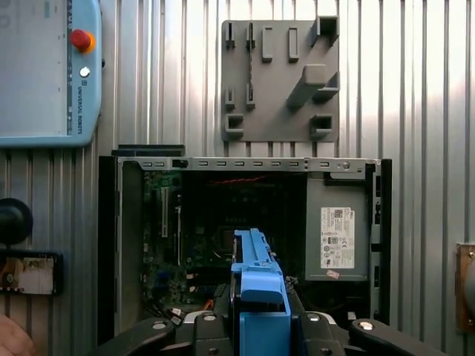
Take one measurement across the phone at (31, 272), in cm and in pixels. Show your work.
True span ≈ 7.7 cm
Opposite edges: (31, 251), (31, 294)
Span in the image = 294 − 251 = 43 px
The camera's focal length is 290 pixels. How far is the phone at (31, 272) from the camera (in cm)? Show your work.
Distance = focal length × true span ÷ span in the image = 290 × 7.7 ÷ 43 = 51.9 cm
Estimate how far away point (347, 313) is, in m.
0.375
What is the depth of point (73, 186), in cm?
52.7
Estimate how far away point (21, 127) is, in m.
0.498
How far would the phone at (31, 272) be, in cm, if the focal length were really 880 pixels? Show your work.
Distance = focal length × true span ÷ span in the image = 880 × 7.7 ÷ 43 = 157.6 cm
